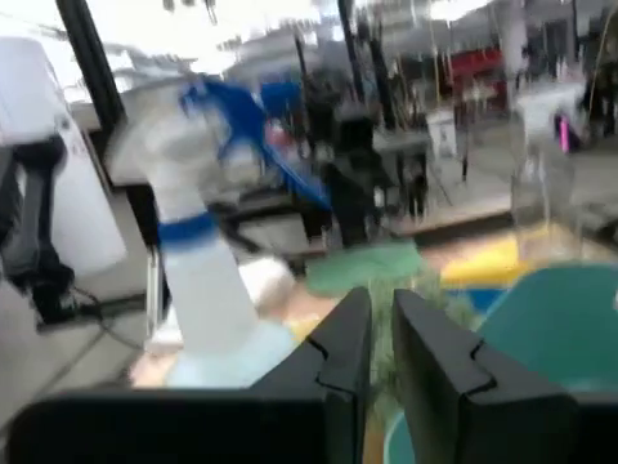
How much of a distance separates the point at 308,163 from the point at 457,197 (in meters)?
3.886

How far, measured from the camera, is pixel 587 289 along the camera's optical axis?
342mm

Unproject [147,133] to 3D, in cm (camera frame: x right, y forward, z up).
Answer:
(-8.7, 23.6, 5.4)

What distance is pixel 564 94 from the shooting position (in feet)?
1.518

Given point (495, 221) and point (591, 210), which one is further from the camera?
point (591, 210)

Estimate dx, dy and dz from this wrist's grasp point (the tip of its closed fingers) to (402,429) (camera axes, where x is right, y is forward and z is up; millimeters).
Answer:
(33, 124, -92)

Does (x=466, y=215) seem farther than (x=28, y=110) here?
No

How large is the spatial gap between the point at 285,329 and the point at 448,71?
19.373ft

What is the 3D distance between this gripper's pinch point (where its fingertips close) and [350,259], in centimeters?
66.5

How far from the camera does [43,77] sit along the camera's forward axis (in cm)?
394.6

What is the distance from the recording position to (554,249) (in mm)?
508

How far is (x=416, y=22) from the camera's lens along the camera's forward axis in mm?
5228

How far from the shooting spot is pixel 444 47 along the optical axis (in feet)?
17.455

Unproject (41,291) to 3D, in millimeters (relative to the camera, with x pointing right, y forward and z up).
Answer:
(-508, 840, -114)

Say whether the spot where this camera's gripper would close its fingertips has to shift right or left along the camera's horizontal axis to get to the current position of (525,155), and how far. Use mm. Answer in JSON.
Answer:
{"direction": "right", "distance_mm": 254}

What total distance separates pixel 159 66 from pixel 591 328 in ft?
17.700

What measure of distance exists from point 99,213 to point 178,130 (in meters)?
4.620

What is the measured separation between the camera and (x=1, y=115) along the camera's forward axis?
3806mm

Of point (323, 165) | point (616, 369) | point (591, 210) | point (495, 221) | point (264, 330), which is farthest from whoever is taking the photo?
point (591, 210)

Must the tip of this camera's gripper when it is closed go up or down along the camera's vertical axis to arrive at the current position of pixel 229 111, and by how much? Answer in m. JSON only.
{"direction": "up", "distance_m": 0.084}

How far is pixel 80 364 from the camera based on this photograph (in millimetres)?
2703

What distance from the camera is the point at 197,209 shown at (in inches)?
9.60

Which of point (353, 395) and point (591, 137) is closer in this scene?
point (353, 395)

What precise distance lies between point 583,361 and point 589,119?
5467 millimetres

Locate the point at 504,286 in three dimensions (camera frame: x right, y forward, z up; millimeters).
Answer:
(239, 496, -67)

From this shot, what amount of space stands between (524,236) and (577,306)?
7.81 inches

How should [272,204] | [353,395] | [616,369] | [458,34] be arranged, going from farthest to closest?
[458,34]
[272,204]
[616,369]
[353,395]
